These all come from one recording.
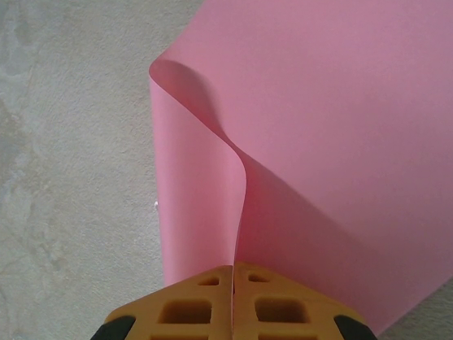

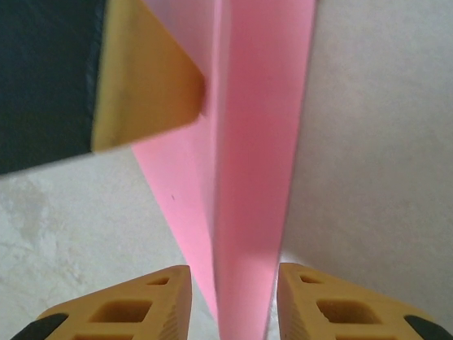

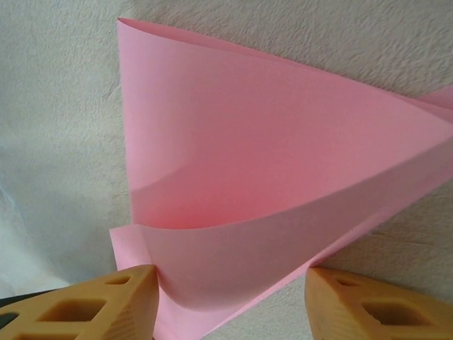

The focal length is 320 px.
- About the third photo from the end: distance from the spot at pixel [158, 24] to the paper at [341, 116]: 2.7 inches
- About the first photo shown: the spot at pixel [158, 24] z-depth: 4.2 inches
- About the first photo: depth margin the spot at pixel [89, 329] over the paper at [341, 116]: 1.7 inches
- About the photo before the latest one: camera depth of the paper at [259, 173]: 4.4 inches
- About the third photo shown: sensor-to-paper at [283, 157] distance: 2.9 inches
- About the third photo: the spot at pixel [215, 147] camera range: 3.3 inches
